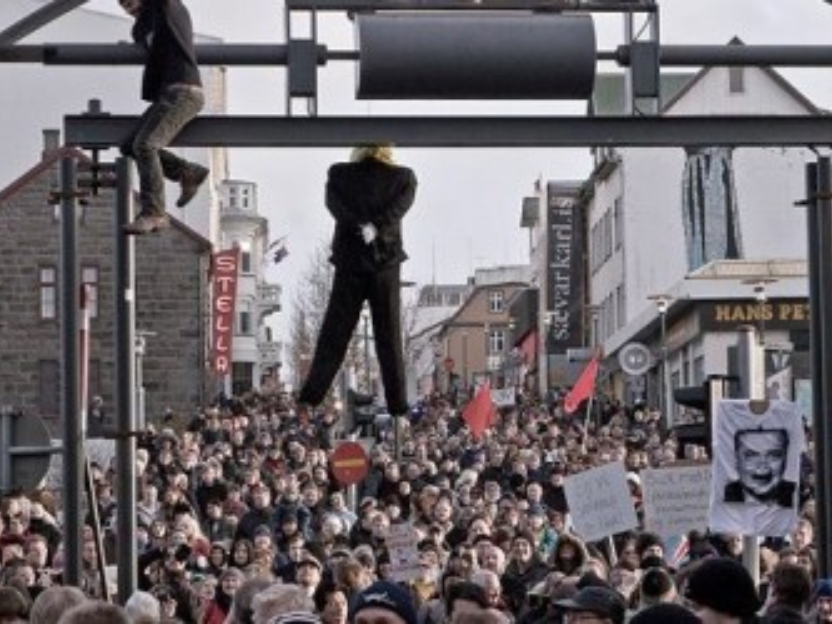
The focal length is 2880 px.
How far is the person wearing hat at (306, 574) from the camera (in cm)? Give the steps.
Opposite edges: (309, 554), (309, 595)
Physical size: about 22.6 cm
Size in the image = 595 - 554 = 41 px
Distance from the camera = focal length * physical size / size in the image = 2880 * 22.6 / 41 = 1587.5 cm
